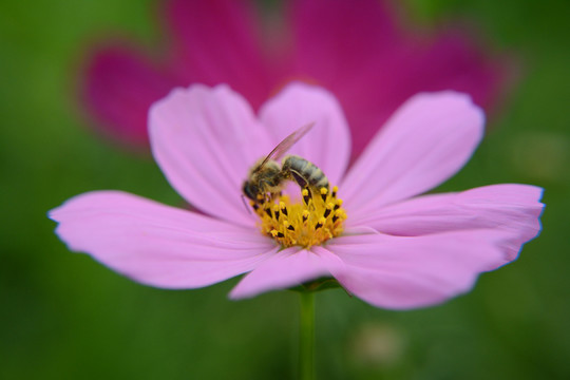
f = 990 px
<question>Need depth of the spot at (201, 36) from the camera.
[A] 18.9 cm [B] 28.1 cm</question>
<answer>A</answer>
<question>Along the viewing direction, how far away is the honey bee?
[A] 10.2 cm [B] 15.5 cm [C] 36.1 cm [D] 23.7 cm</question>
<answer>B</answer>
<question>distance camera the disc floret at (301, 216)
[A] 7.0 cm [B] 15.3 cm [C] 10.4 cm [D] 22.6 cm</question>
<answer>B</answer>
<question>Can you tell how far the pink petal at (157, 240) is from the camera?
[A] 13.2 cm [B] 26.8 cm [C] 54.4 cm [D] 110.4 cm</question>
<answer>A</answer>
